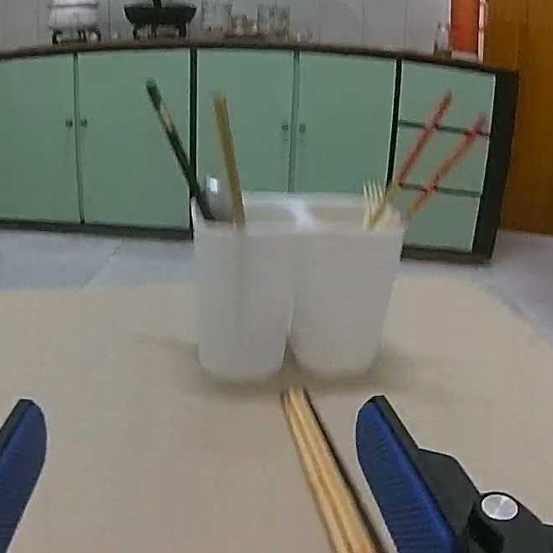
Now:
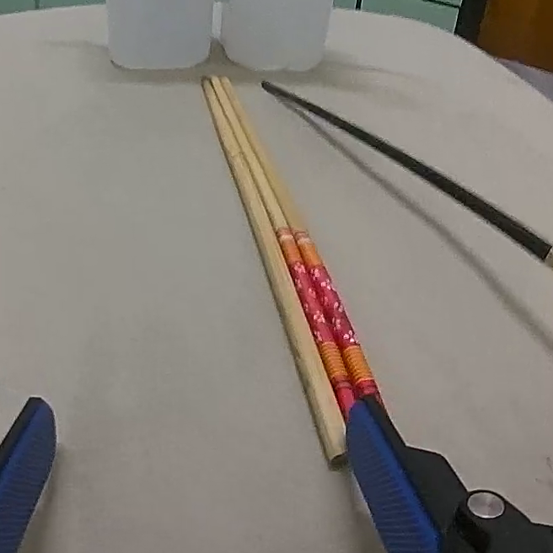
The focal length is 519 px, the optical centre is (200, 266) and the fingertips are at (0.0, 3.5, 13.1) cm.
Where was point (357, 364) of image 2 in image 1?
out of view
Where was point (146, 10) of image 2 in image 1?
[235, 337]
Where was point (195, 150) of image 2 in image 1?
[286, 478]
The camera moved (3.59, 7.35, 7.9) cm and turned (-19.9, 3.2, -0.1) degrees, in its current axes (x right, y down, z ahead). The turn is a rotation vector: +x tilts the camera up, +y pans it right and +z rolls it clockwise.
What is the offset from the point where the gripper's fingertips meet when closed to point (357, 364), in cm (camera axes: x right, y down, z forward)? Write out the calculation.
Match in image 1: out of view, so can't triangulate
Depth: about 14.3 cm
Right of the camera: about 4.5 cm
Down from the camera: about 2.8 cm
Offset = (right, down, depth) - fingertips = (4.5, 2.8, 14.3) - (0.0, 3.5, 13.1) = (4.5, -0.7, 1.2) cm
If I closed now, would that point be between the fingertips? maybe
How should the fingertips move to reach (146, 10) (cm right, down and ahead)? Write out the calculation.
Match in image 1: (235, 337)
Lens distortion: too large to triangulate
Depth: about 27.9 cm
Right of the camera: about -3.2 cm
Down from the camera: about -15.2 cm
Offset = (right, down, depth) - fingertips = (-3.2, -15.2, 27.9) - (0.0, 3.5, 13.1) = (-3.2, -18.7, 14.8) cm
If I closed now, would that point be between the fingertips? no
